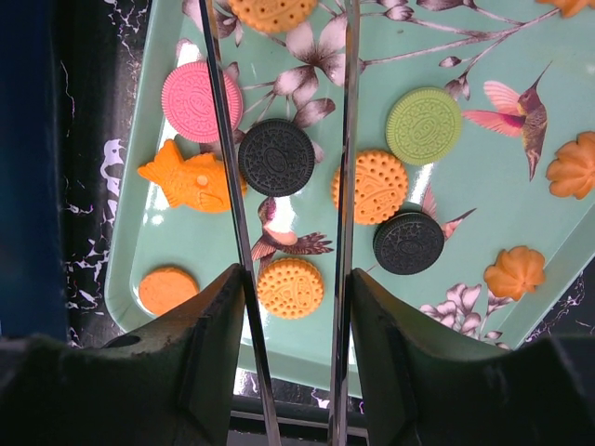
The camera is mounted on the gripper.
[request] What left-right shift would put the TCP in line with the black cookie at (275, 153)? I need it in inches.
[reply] Left by 0.5 inches
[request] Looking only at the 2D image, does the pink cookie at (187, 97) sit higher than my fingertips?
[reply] Yes
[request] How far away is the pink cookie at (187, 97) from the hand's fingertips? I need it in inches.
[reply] About 4.9 inches
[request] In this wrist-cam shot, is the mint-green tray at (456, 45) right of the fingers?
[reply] Yes
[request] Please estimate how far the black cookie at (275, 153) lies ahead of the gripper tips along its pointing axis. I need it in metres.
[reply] About 0.087 metres
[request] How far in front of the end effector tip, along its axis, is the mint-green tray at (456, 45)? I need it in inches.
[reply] About 4.9 inches
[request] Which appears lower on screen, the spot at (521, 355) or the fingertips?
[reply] The spot at (521, 355)
